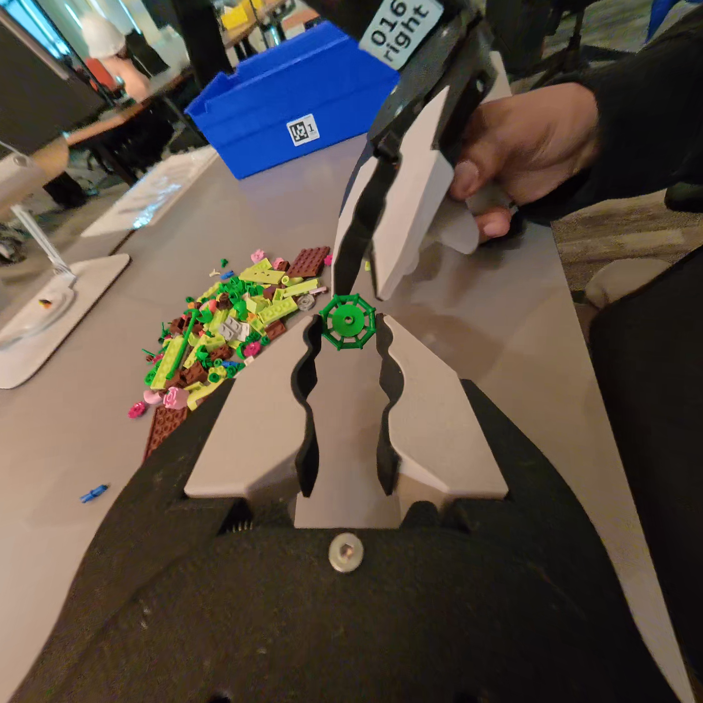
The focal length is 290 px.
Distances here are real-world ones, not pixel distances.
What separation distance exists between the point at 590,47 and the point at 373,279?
7.961 ft

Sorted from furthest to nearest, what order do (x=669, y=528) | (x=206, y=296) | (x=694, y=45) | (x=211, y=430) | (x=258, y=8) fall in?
1. (x=258, y=8)
2. (x=206, y=296)
3. (x=694, y=45)
4. (x=669, y=528)
5. (x=211, y=430)

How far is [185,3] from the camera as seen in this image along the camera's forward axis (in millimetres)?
1504

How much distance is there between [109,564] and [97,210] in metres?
4.534

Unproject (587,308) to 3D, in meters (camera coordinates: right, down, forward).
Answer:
(0.233, -0.042, 0.291)

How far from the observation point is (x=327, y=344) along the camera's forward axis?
0.229 meters

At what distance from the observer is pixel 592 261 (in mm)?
1031

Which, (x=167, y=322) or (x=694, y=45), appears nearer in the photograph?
(x=694, y=45)

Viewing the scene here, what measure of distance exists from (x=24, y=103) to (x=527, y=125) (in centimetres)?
50.0

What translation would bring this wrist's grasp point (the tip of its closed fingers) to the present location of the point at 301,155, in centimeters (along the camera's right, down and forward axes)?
(-7.8, -29.0, 30.6)

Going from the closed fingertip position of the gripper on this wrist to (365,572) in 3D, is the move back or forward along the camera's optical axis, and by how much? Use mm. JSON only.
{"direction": "back", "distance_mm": 104}

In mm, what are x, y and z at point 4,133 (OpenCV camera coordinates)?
(-360, -226, 306)

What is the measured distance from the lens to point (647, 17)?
5.787 ft

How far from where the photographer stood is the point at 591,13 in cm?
204.0

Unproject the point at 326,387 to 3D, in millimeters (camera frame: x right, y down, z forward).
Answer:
(-17, 25, 207)

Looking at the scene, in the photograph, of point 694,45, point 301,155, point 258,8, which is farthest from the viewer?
point 258,8

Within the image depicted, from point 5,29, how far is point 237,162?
24.6 centimetres

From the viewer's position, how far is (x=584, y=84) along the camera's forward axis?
16.7 cm

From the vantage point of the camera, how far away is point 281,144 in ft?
1.460

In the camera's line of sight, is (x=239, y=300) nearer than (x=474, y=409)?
No

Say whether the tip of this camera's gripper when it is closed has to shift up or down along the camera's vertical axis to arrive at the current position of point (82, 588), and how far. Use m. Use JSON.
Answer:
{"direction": "down", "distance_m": 0.054}

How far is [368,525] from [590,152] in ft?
0.835

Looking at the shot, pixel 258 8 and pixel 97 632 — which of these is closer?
pixel 97 632

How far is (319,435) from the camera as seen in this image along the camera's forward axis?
0.616ft

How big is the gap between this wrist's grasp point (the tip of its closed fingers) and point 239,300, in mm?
157

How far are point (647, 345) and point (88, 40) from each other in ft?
10.910

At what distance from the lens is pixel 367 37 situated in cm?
17.0
